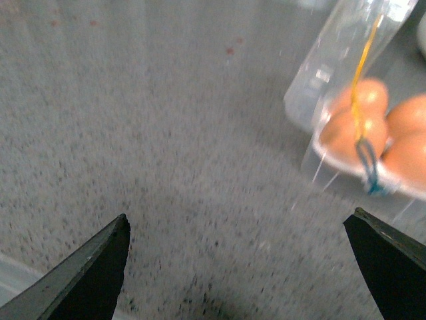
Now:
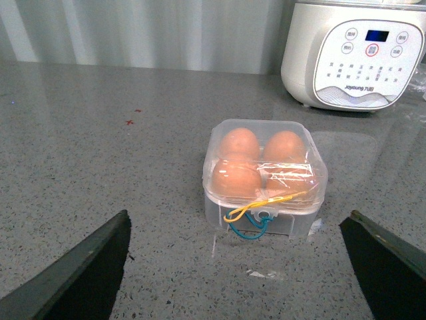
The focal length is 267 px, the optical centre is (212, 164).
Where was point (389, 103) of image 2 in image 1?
out of view
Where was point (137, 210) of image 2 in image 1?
[229, 142]
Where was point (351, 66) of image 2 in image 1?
out of view
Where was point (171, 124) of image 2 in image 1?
[273, 62]
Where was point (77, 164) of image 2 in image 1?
[175, 82]
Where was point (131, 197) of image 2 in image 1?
[225, 128]
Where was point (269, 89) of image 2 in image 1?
[393, 44]
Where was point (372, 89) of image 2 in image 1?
out of view
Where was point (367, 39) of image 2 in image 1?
out of view
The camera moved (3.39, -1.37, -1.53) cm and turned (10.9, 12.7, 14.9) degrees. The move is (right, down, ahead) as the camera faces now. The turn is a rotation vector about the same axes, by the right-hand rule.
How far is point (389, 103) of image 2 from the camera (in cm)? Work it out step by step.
Same point in image 1: out of view, so can't triangulate
Depth ≈ 43.7 cm
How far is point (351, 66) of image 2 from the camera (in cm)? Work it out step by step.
Same point in image 1: out of view, so can't triangulate
Depth ≈ 41.1 cm
